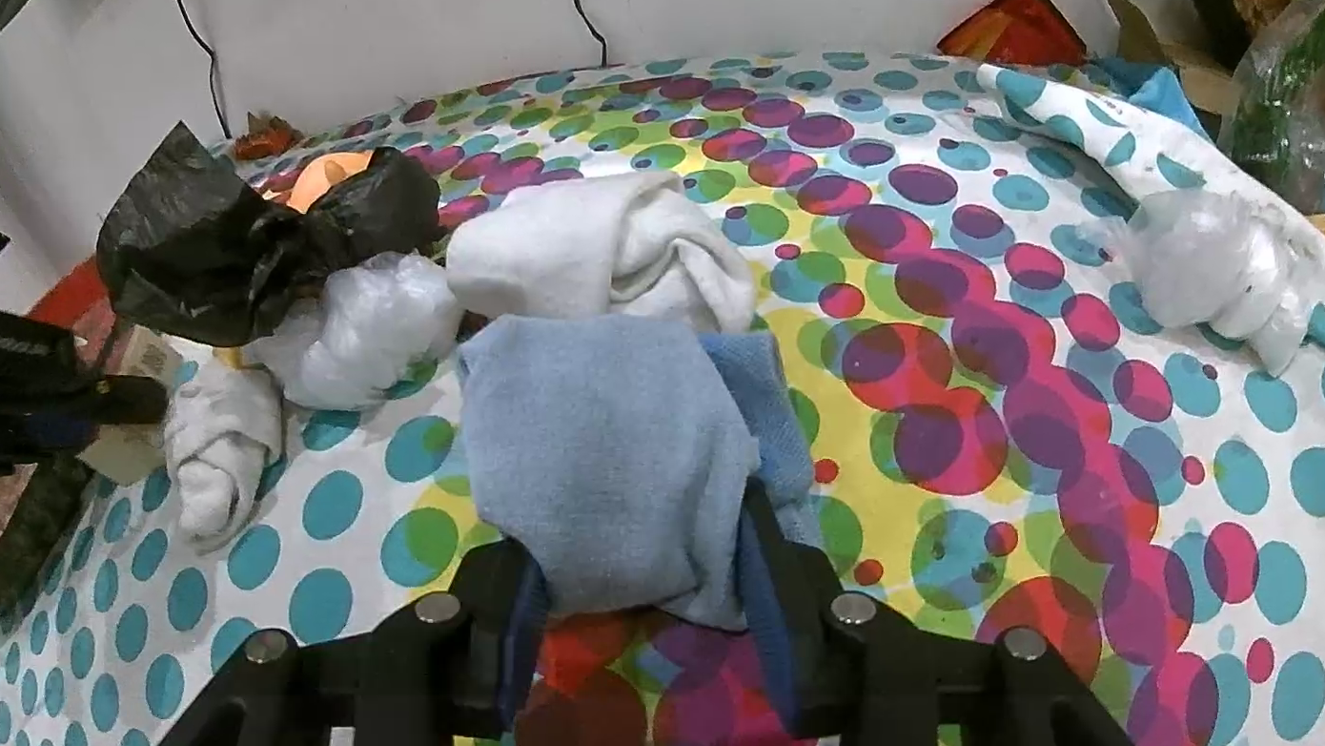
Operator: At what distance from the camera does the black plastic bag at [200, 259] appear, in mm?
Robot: Approximately 128 millimetres.
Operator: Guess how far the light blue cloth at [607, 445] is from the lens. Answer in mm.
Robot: Approximately 105 millimetres.
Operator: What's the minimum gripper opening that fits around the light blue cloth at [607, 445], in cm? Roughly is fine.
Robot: Approximately 5 centimetres.
